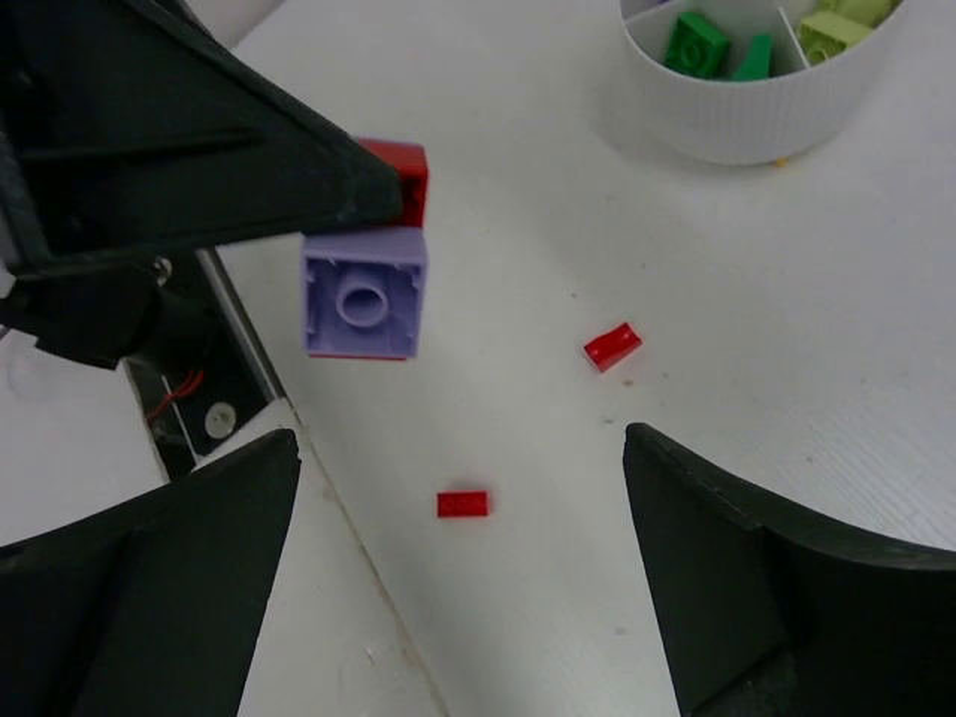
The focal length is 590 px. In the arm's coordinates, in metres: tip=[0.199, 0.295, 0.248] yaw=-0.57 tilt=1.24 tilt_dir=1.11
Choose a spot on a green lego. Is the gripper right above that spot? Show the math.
Green lego: pixel (698, 48)
Spot straight below the gripper: (601, 517)
Offset right in the image ≈ 0.088 m
Offset up in the image ≈ 0.239 m
Image right, in the arm's axes = (cos(yaw), sin(yaw)) = (cos(-0.57), sin(-0.57)) = (0.842, -0.540)
Image up, in the arm's axes = (-sin(yaw), cos(yaw)) = (0.540, 0.842)
Move = offset right × image right + offset up × image up = 0.088 × (0.842, -0.540) + 0.239 × (0.540, 0.842) = (0.203, 0.154) m
Goal = tip + move = (0.199, 0.295) + (0.203, 0.154) = (0.402, 0.449) m
Length of the move = √(0.203² + 0.154²) = 0.255 m
Lined up (within 0.02 m)? 0.255 ≥ 0.02, so no
